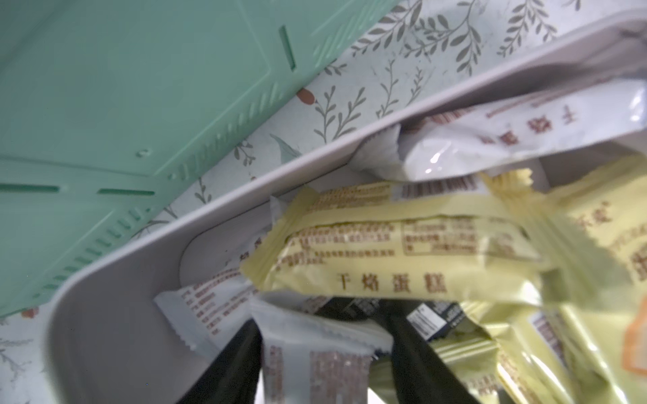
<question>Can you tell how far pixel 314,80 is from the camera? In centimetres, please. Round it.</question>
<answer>About 11 cm</answer>
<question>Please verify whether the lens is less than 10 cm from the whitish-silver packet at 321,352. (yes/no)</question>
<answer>Yes</answer>
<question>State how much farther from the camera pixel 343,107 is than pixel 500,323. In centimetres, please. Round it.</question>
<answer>About 3 cm</answer>
